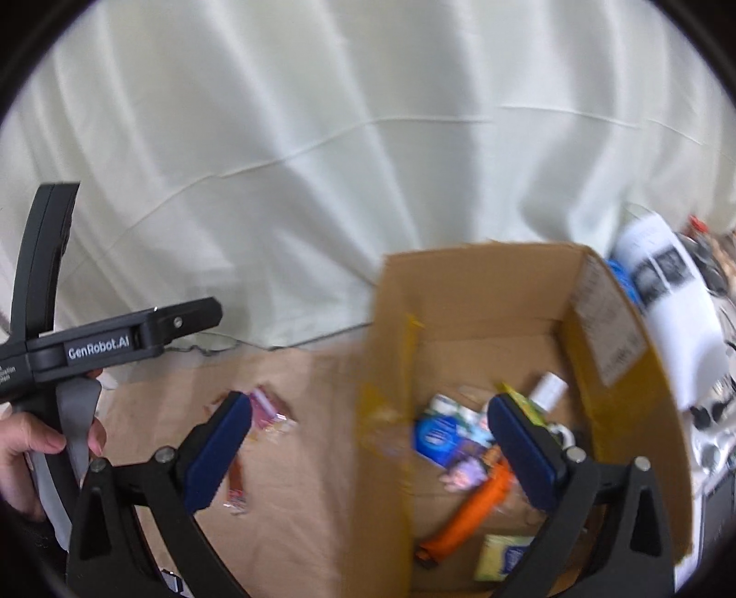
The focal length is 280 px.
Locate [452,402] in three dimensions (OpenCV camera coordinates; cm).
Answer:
(9.5, 10.1, 30.1)

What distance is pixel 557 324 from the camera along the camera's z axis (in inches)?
13.41

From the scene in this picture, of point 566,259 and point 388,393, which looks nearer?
point 388,393

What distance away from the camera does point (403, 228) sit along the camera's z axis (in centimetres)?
37.4

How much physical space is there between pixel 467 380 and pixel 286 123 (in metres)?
0.365

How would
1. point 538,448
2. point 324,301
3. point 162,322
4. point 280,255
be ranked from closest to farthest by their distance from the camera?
point 538,448 < point 162,322 < point 280,255 < point 324,301

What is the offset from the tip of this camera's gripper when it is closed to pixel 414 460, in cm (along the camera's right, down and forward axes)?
(5.0, 13.0, 15.9)

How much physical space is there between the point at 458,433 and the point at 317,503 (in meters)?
0.186

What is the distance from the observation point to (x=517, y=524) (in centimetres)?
20.5

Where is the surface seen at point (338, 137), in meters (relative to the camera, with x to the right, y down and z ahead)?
(-0.032, -0.186, 0.257)

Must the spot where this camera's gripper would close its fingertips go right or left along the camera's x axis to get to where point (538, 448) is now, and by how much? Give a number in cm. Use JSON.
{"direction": "right", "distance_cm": 5.3}

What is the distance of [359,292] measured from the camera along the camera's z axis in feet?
1.570

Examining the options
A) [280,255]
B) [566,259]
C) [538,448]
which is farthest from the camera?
[280,255]

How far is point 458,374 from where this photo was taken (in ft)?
1.160

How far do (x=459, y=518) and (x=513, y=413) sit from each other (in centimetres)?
21.8

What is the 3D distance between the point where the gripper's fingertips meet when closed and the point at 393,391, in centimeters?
10.0

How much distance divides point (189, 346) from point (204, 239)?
0.895ft

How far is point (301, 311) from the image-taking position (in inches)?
19.06

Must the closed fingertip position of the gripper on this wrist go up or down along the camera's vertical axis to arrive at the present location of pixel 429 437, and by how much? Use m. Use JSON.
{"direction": "down", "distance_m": 0.098}

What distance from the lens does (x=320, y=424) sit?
0.354 m

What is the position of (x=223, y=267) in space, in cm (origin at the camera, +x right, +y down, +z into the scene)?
(-22.8, -7.3, 39.9)

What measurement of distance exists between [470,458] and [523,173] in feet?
1.159

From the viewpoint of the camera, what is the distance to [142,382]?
49.4 centimetres

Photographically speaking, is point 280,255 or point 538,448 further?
point 280,255

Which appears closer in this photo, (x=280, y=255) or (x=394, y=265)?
(x=394, y=265)

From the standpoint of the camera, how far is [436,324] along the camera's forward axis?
1.184 ft

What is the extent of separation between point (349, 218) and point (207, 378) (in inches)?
15.20
